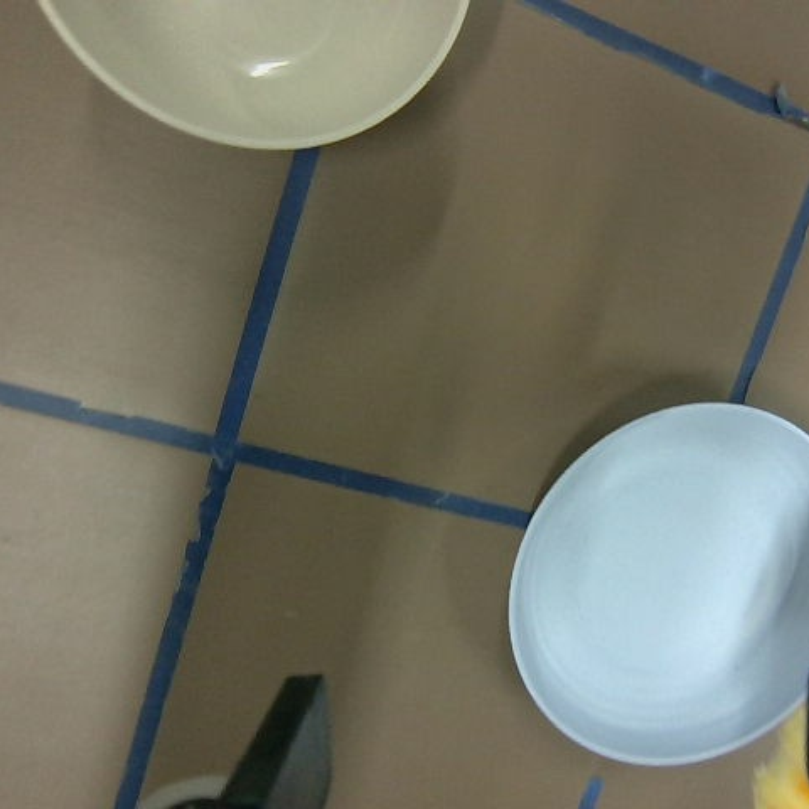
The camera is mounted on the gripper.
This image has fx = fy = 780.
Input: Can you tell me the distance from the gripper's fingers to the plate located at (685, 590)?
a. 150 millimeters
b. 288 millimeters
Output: b. 288 millimeters
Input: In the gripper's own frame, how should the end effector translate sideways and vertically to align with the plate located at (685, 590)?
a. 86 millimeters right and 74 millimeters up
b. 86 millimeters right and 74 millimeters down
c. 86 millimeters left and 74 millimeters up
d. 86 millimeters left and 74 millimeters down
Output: b. 86 millimeters right and 74 millimeters down
